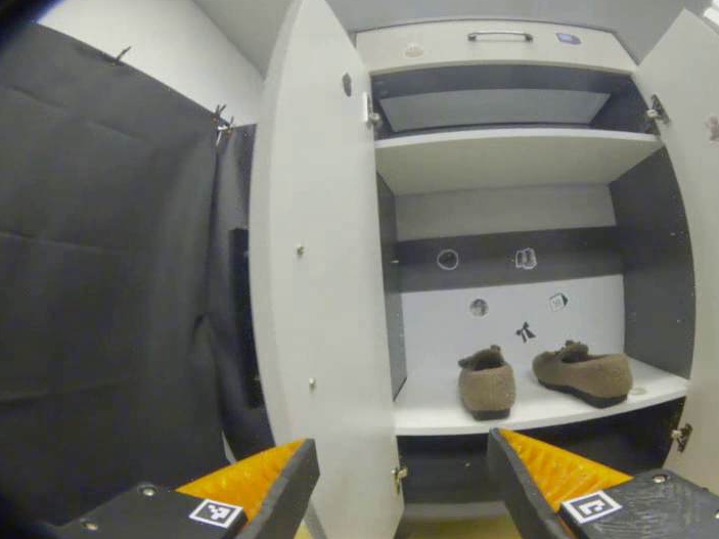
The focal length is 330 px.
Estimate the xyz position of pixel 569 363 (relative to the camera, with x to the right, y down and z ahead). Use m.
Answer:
(0.326, 0.169, 0.418)

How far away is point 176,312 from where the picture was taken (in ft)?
3.033

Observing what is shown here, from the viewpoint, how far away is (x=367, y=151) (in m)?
0.447

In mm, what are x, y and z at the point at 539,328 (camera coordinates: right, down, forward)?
(370, 140, 593)

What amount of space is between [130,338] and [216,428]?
44.5 cm

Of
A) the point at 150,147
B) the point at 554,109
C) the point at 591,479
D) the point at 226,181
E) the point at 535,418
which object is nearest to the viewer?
the point at 591,479

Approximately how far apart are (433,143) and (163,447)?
1105 millimetres

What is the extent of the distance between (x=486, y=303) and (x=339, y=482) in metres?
0.514

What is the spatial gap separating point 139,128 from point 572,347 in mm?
1396

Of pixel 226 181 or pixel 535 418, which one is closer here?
pixel 535 418

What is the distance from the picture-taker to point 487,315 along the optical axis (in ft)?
2.075

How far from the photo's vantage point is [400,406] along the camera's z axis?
50.3cm

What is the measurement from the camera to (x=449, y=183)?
2.113 feet

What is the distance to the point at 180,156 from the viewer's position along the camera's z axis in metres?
1.052

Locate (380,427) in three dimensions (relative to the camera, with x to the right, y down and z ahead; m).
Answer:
(0.023, 0.225, 0.369)

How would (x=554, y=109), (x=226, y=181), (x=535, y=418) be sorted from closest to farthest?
1. (x=535, y=418)
2. (x=554, y=109)
3. (x=226, y=181)

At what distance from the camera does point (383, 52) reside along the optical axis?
18.93 inches

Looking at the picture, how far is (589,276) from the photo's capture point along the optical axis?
22.51 inches

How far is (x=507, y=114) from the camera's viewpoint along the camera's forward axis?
1.927 ft

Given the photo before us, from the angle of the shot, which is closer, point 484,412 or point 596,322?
point 484,412

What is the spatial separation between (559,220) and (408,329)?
431mm

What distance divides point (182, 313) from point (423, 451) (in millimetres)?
842

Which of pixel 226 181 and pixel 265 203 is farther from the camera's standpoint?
pixel 226 181
